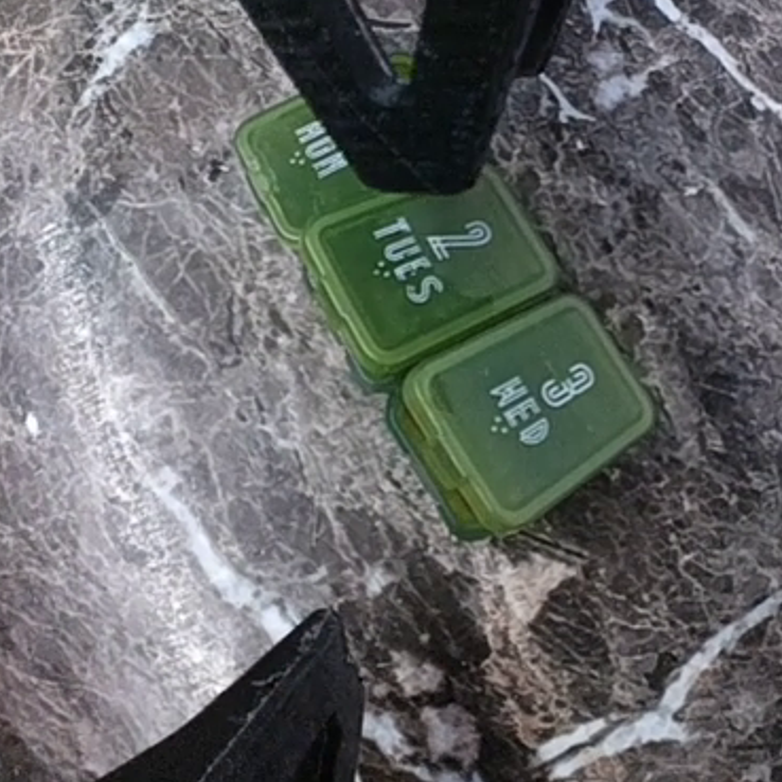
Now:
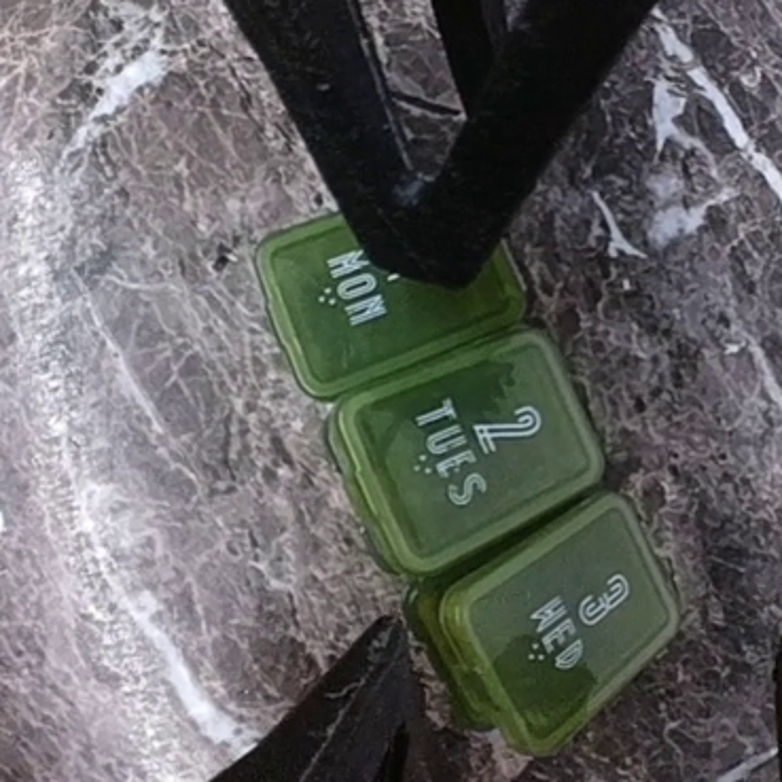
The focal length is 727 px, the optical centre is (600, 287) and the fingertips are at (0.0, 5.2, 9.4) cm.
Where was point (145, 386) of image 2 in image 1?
[156, 285]
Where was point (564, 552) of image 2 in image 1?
[522, 339]
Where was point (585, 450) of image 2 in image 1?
[539, 259]
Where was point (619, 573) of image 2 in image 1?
[582, 362]
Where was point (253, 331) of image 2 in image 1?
[246, 225]
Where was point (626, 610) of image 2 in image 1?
[593, 397]
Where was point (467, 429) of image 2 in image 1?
[421, 240]
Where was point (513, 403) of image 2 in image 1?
[463, 219]
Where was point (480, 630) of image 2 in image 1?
[441, 404]
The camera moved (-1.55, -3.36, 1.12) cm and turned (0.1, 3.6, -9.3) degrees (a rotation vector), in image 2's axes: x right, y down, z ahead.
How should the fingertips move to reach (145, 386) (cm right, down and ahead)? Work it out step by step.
Match in image 1: (156, 285)
Lens distortion: too large to triangulate
Estimated depth ~ 11.4 cm
Right of the camera ~ -8.3 cm
Down from the camera ~ 1.8 cm
From the fingertips = (right, down, depth) - fingertips = (-8.3, 1.8, 11.4) - (0.0, 5.2, 9.4) = (-8.3, -3.4, 2.0) cm
Between the fingers? no
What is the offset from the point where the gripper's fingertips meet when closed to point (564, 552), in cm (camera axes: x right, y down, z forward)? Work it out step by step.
Match in image 1: (522, 339)
Lens distortion: small
With the camera's turn undone = (522, 339) rotated by (-0.1, -3.6, 9.3) degrees = (468, 324)
Parallax in y = 324 - 552 = -228 px
Pixels from centre = 324 - 287 = 37 px
Depth = (focal length * move down - pixels from centre * move ahead) / parallax = (727 * (-3.36) - 37 * 1.12) / (-228) = (-2442.72 - 41.44) / (-228) = -2484.16 / (-228) = 10.9 cm
Right of the camera = (x - centre x) * depth / focal length = (564 - 600) * 10.9 / 727 = -0.5 cm
Down from the camera = (y - centre y) * depth / focal length = (552 - 287) * 10.9 / 727 = 4.0 cm
From the fingertips = (right, down, depth) - fingertips = (-0.5, 4.0, 10.9) - (0.0, 5.2, 9.4) = (-0.5, -1.2, 1.5) cm
Between the fingers? no
